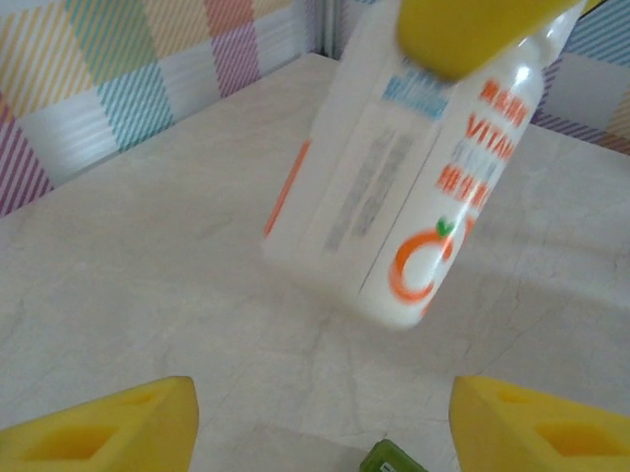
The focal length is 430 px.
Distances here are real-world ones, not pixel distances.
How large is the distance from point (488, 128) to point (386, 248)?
0.098 ft

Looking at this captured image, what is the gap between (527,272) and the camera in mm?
393

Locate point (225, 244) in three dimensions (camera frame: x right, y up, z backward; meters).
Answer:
(-0.086, -0.008, -0.415)

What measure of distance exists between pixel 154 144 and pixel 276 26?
287mm

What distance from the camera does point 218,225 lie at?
17.09 inches

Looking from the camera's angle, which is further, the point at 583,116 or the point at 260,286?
the point at 583,116

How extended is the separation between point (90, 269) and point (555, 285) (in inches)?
16.61

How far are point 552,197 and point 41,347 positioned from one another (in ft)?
1.69

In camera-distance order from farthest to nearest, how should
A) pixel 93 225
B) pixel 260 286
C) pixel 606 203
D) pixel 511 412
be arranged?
1. pixel 606 203
2. pixel 93 225
3. pixel 260 286
4. pixel 511 412

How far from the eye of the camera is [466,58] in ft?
0.24

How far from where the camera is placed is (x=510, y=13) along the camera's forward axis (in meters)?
0.06

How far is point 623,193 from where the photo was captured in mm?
477

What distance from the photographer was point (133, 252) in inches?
15.98

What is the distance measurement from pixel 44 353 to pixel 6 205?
0.21 metres

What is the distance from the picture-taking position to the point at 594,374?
32.1 centimetres

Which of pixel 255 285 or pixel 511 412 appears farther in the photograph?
pixel 255 285

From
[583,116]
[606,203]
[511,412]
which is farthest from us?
[583,116]

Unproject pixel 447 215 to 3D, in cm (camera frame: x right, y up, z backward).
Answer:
(2.6, 0.4, -8.4)

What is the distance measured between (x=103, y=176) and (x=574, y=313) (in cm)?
49.7

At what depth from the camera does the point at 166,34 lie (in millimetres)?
521

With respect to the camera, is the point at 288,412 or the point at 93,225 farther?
the point at 93,225

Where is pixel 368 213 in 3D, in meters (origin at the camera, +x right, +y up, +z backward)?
(0.010, 0.004, -0.083)

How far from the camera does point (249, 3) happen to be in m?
0.61
